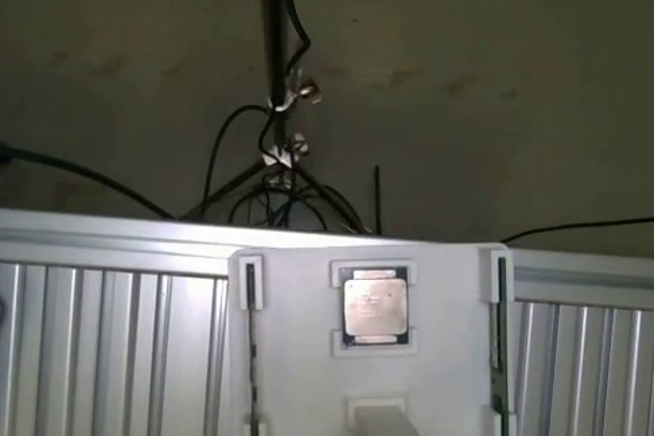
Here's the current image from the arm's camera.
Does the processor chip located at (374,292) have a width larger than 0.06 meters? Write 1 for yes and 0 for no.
0
